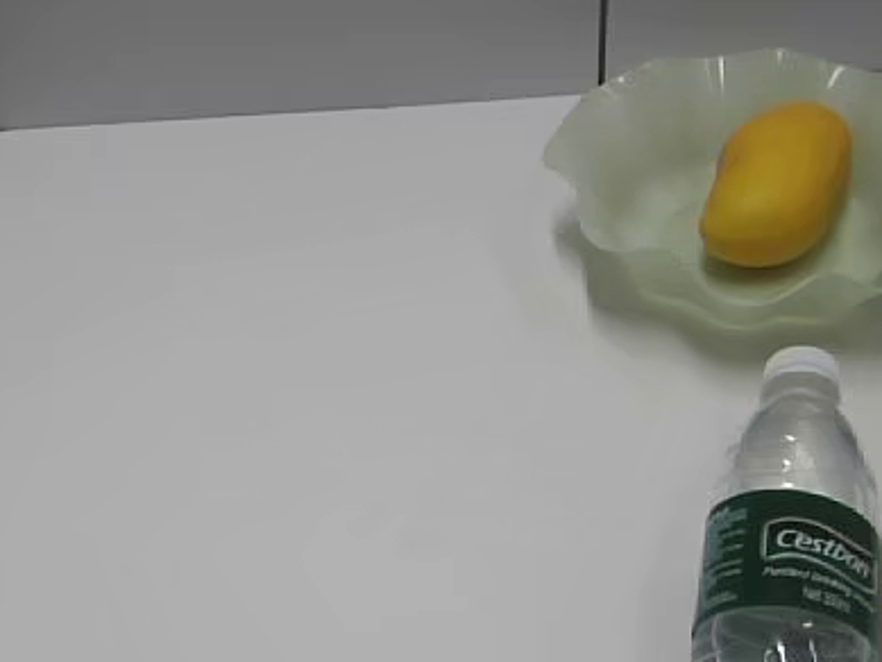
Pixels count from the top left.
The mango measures sixty-three millimetres across.
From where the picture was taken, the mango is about five hundred thirty-nine millimetres away.
